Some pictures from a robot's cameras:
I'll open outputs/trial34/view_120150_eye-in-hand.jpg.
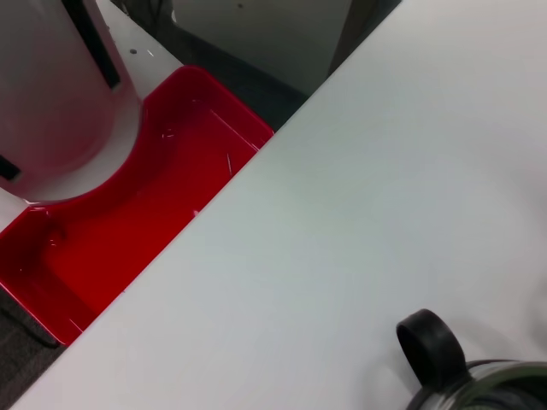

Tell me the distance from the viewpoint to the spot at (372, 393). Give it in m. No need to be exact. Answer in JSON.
{"value_m": 0.20}
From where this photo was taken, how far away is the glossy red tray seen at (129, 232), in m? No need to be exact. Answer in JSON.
{"value_m": 0.70}
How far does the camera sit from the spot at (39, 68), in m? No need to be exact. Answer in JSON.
{"value_m": 0.46}
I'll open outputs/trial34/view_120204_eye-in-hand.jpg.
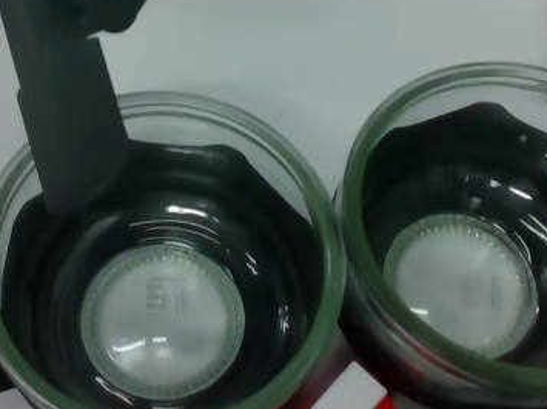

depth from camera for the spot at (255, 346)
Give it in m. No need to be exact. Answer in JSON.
{"value_m": 0.22}
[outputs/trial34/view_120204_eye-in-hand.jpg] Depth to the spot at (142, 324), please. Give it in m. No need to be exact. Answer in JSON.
{"value_m": 0.22}
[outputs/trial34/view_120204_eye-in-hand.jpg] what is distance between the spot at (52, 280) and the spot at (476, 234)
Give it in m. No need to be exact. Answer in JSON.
{"value_m": 0.11}
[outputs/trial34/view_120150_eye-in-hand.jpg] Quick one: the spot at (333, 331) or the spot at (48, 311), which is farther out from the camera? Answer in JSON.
{"value": "spot at (48, 311)"}
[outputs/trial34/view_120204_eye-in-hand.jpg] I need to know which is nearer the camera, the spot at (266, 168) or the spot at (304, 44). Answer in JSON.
{"value": "spot at (266, 168)"}
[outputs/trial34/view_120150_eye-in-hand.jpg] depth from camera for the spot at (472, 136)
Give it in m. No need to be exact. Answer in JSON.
{"value_m": 0.23}
